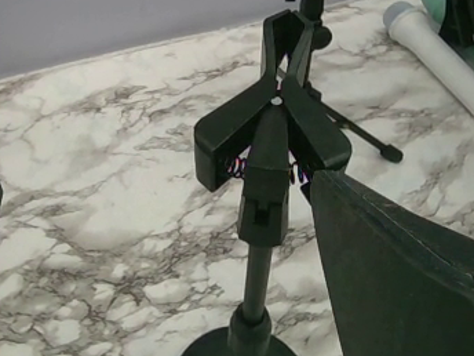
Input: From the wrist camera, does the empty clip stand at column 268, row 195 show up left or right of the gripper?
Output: right
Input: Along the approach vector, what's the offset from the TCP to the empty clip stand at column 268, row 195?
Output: 0.016m
